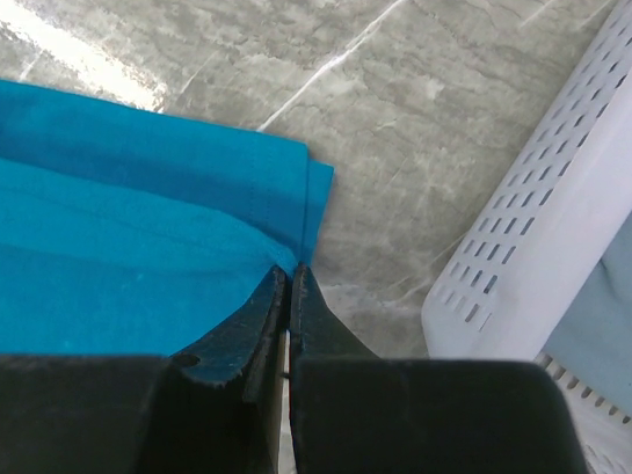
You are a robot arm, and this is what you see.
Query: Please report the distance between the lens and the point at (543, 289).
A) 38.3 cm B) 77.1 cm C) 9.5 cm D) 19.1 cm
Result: C
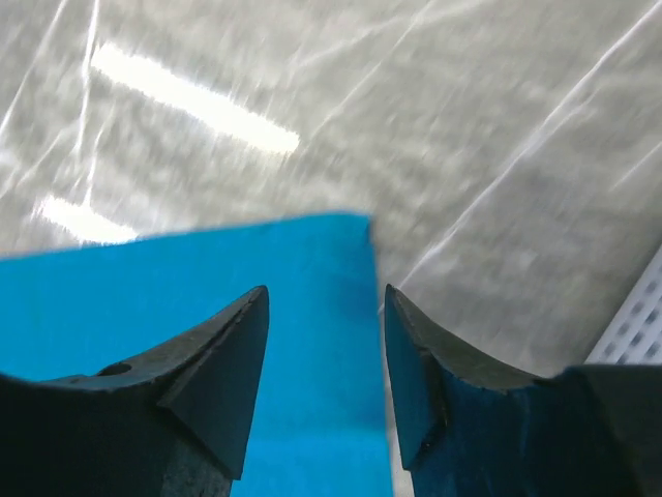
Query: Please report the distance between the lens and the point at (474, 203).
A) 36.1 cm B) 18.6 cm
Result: B
